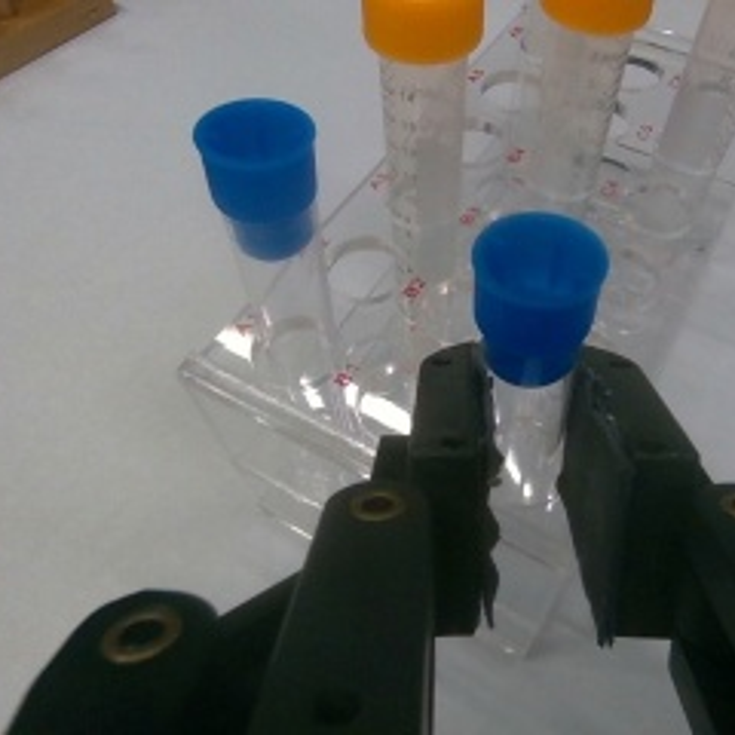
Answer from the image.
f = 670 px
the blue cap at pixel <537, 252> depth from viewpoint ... 3 inches
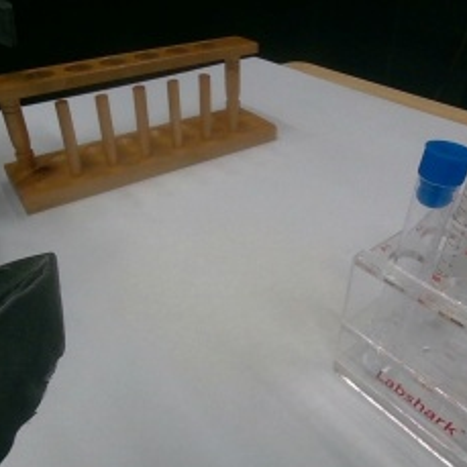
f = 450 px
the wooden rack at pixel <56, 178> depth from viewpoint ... 14 inches
